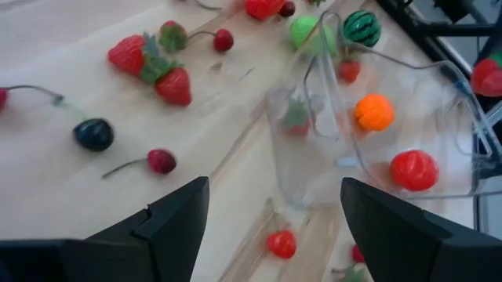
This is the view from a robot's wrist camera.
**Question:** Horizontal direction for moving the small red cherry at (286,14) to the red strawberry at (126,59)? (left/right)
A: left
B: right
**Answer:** A

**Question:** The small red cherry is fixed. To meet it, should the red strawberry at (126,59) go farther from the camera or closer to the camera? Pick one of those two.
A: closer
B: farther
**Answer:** B

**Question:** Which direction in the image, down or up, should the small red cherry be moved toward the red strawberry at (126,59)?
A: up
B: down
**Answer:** B

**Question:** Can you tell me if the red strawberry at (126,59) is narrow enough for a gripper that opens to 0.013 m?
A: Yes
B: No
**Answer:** B

